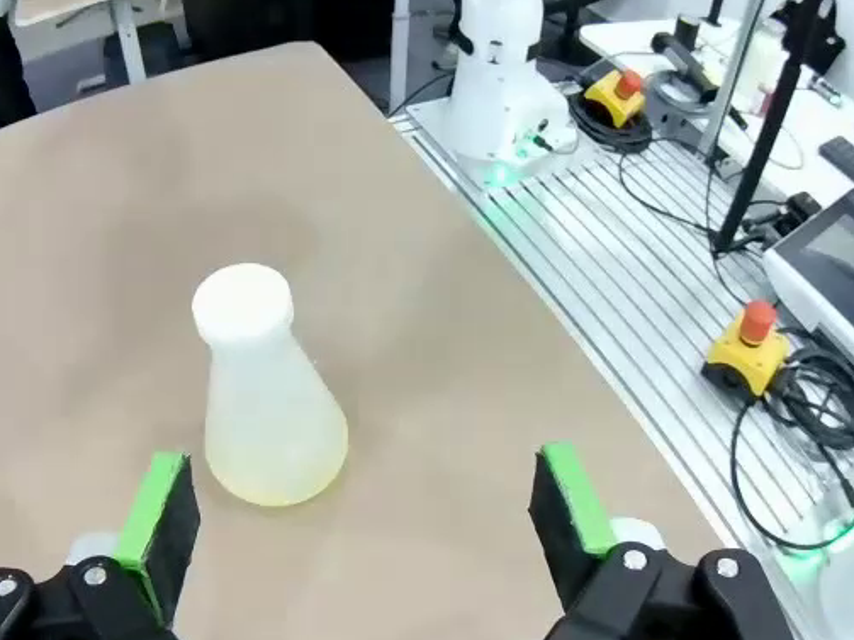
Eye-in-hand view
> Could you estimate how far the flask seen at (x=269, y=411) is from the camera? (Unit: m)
0.344 m
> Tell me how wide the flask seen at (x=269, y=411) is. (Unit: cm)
6.9 cm
